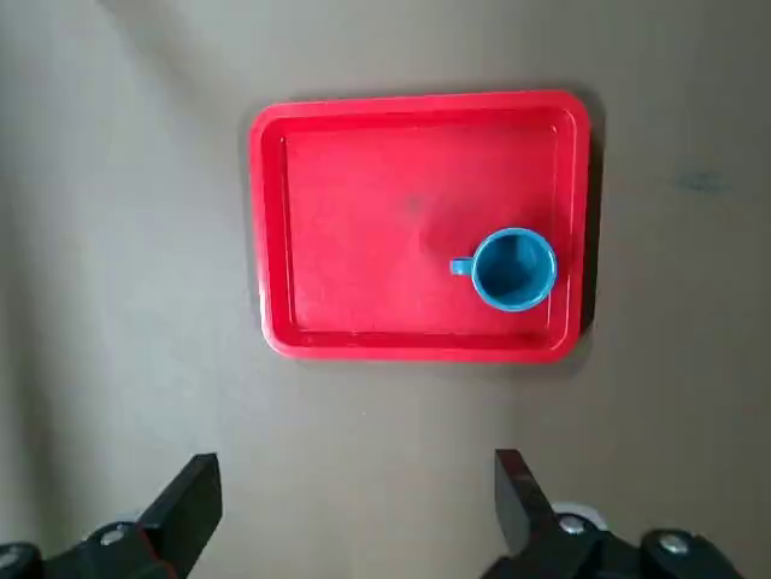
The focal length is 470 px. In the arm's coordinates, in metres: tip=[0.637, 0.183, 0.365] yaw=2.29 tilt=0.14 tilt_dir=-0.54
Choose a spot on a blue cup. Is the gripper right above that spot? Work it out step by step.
Blue cup: at (512, 265)
Going straight down, the gripper lands at: (423, 289)
Gap right in the picture ≈ 0.093 m
Gap up in the picture ≈ 0.026 m
Picture right, in the arm's axes = (cos(yaw), sin(yaw)) = (cos(2.29), sin(2.29)) = (-0.659, 0.752)
Picture up, in the arm's axes = (-sin(yaw), cos(yaw)) = (-0.752, -0.659)
Move = gap right * picture right + gap up * picture up = 0.093 * (-0.659, 0.752) + 0.026 * (-0.752, -0.659) = (-0.081, 0.053) m
Goal = tip + move = (0.637, 0.183) + (-0.081, 0.053) = (0.556, 0.236) m
Length of the move = sqrt((-0.081)^2 + 0.053^2) = 0.097 m
Lined up (within 0.02 m)? 0.097 >= 0.02, so no
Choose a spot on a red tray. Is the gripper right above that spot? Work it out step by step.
Red tray: at (376, 189)
Going straight down, the gripper lands at: (423, 289)
Gap right in the picture ≈ -0.050 m
Gap up in the picture ≈ 0.107 m
Picture right, in the arm's axes = (cos(yaw), sin(yaw)) = (cos(2.29), sin(2.29)) = (-0.659, 0.752)
Picture up, in the arm's axes = (-sin(yaw), cos(yaw)) = (-0.752, -0.659)
Move = gap right * picture right + gap up * picture up = -0.050 * (-0.659, 0.752) + 0.107 * (-0.752, -0.659) = (-0.048, -0.108) m
Goal = tip + move = (0.637, 0.183) + (-0.048, -0.108) = (0.589, 0.075) m
Length of the move = sqrt((-0.048)^2 + (-0.108)^2) = 0.118 m
Lined up (within 0.02 m)? 0.118 >= 0.02, so no
